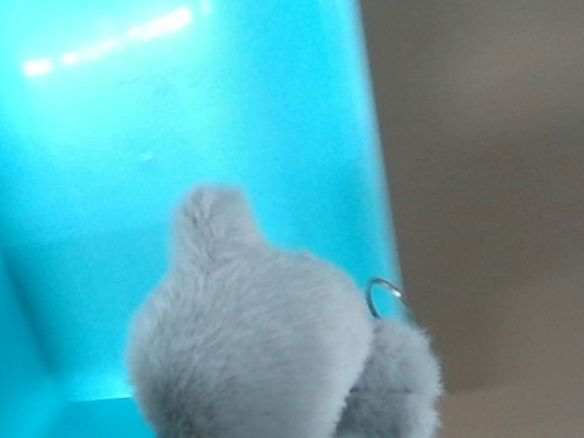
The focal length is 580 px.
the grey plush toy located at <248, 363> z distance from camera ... 12.0 cm
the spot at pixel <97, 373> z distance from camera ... 36.7 cm
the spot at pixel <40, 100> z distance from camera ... 30.7 cm
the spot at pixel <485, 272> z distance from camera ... 32.1 cm
